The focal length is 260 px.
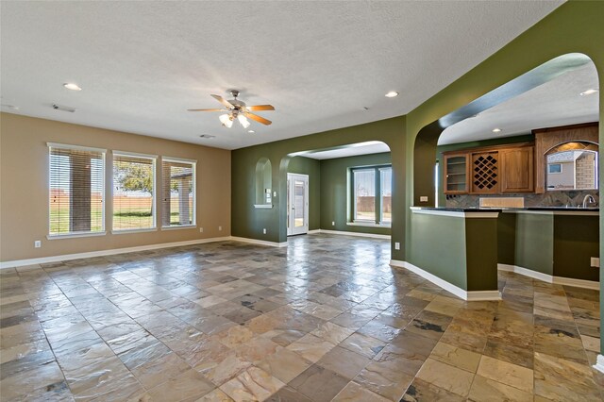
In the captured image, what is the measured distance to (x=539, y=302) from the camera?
321 cm

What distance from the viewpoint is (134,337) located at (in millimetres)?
2393

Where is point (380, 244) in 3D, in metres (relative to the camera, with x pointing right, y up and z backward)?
(2.19, -1.22, -7.34)

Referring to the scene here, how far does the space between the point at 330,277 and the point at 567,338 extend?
2670 mm

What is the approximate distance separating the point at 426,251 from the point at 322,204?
6.17m

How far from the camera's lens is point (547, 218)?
4.05 meters

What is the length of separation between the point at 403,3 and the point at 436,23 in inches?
17.2

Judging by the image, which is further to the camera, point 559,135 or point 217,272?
point 559,135

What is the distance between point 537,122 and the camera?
529cm

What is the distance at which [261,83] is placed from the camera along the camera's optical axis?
3488 mm

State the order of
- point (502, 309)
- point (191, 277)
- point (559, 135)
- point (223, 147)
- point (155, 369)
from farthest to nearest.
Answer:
point (223, 147), point (559, 135), point (191, 277), point (502, 309), point (155, 369)

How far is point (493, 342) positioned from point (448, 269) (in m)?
1.43

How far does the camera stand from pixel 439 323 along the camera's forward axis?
2.65 m

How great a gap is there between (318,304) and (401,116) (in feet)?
11.9

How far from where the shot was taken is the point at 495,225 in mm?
3354

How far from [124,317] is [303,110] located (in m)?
3.82

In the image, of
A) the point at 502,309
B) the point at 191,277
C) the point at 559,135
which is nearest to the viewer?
the point at 502,309

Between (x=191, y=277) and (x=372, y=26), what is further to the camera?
(x=191, y=277)

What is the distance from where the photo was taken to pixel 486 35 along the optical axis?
2457 mm

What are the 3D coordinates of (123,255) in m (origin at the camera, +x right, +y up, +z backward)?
(-3.98, -1.21, -5.89)

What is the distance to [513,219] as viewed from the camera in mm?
4559

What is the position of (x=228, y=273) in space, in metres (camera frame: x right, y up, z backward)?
(-1.24, -1.22, -4.49)

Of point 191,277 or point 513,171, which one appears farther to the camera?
point 513,171
